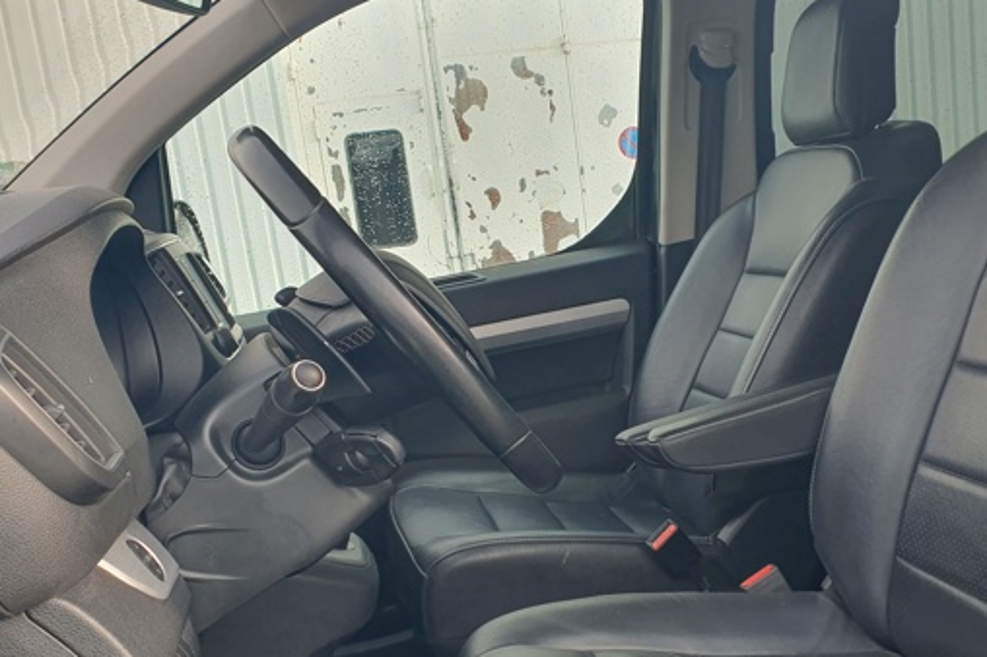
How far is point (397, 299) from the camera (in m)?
0.94
